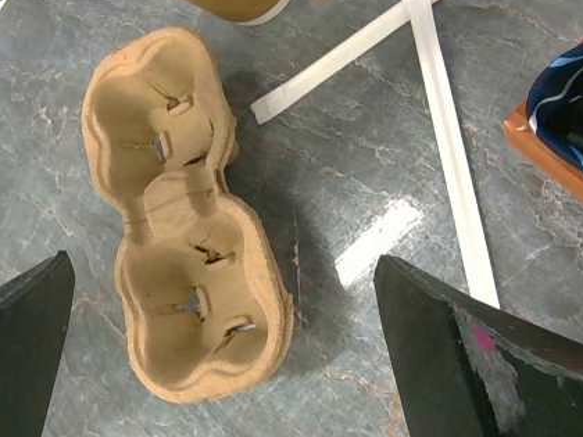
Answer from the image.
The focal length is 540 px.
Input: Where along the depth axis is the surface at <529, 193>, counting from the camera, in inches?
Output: 10.9 in
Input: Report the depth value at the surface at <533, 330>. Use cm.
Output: 9.9 cm
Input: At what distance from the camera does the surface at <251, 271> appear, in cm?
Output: 28.0 cm
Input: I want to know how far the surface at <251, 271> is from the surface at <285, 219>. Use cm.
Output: 5.8 cm
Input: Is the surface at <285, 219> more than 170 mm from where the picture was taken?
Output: yes
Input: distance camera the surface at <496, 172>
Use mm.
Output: 283 mm
